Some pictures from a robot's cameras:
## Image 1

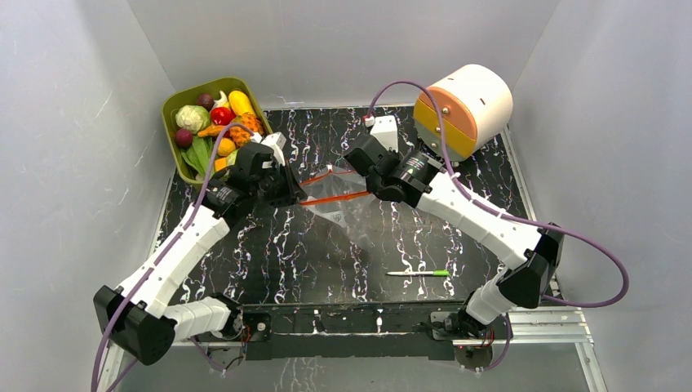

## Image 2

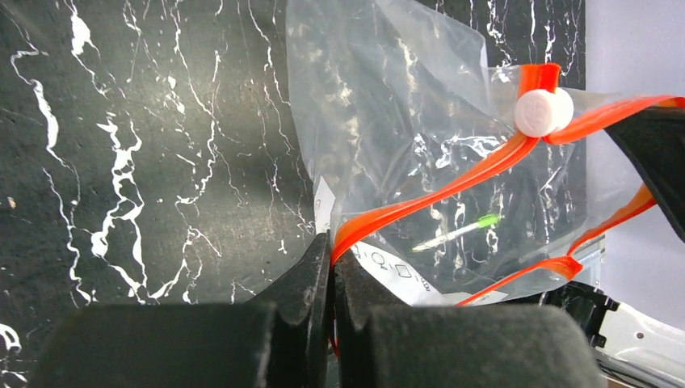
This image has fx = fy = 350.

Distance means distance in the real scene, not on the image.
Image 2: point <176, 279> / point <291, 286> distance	26.8 centimeters
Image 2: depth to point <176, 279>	31.5 centimeters
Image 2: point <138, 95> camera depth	28.4 centimeters
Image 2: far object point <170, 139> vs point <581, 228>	point <581, 228>
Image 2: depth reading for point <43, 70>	25.3 centimeters
